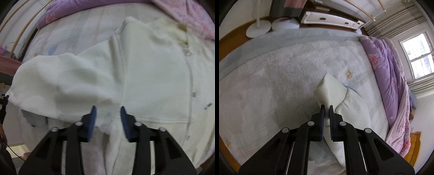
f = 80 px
Has the rolled purple floral quilt @ [385, 75] got more than 50 inches of space between it and the camera? -> No.
Has the wide bed @ [275, 83] got more than 4 inches of space between it and the camera? -> Yes.
Has the point at [316, 74] got more than 23 inches of space between it and the camera? -> No.
Has the point at [270, 70] got more than 10 inches of space between it and the camera? -> No.
Has the point at [306, 59] got more than 6 inches of space between it and the camera? -> Yes.
